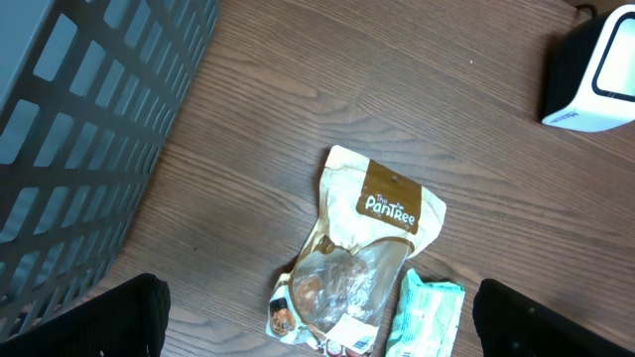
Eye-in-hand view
The separation between the fingertips and the PaniTree treat pouch located at (380, 219) measures 0.245 m.
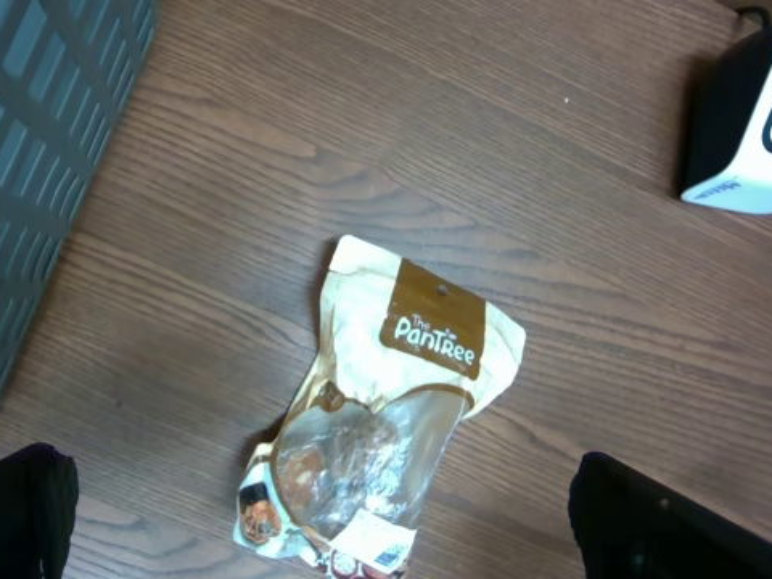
The separation between the fingertips and the white barcode scanner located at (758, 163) measures 0.417 m.
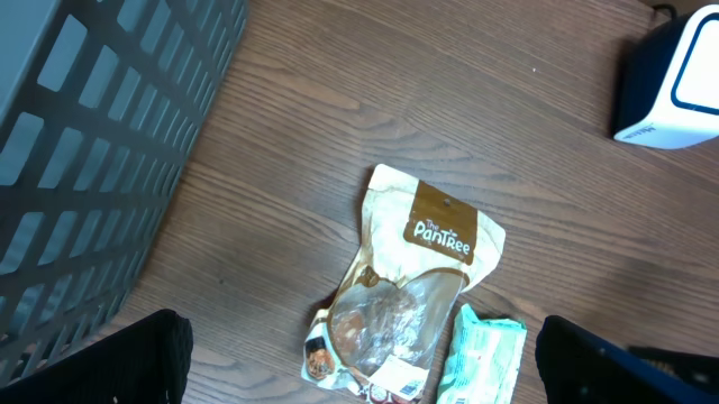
The separation between the fingertips and the PaniTree treat pouch located at (433, 241) measures 0.244 m.
